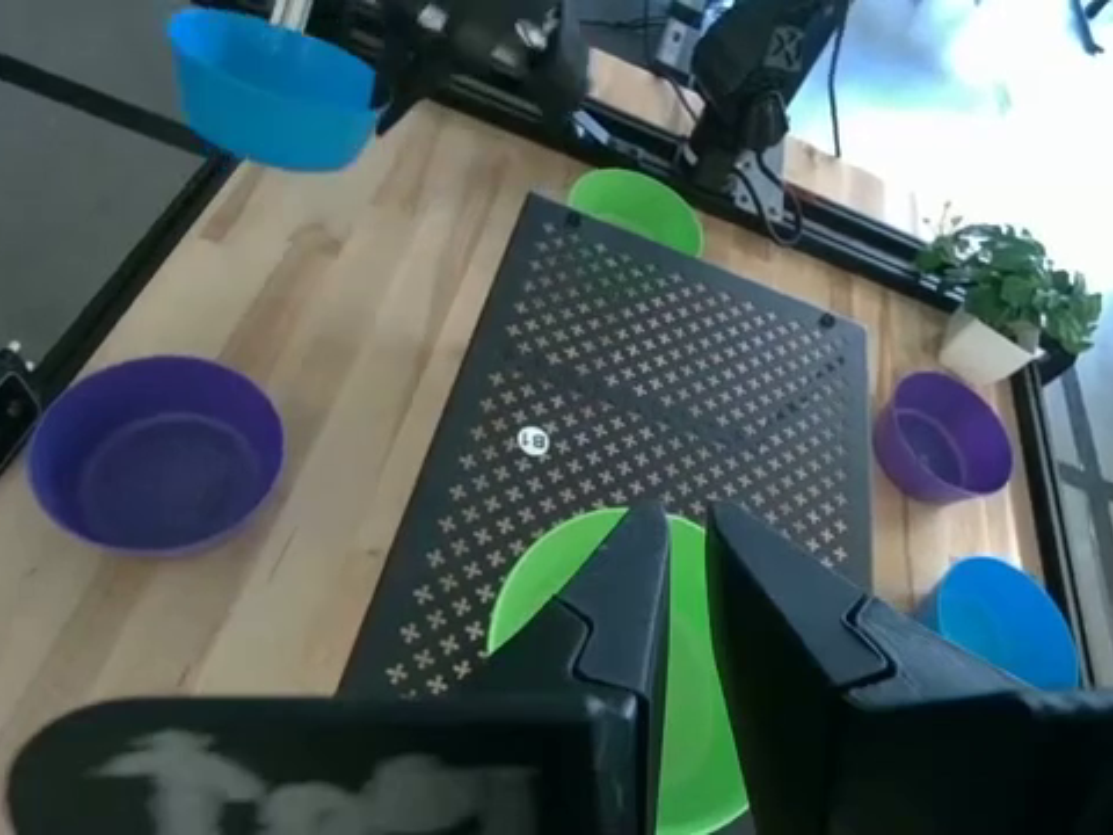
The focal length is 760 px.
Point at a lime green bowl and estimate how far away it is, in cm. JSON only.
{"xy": [617, 195], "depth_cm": 66.0}
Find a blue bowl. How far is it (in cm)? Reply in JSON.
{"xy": [246, 89], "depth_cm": 37.0}
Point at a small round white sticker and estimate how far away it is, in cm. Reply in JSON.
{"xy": [534, 441], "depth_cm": 35.6}
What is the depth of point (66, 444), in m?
0.40
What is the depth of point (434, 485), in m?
0.33
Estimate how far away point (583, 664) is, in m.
0.06
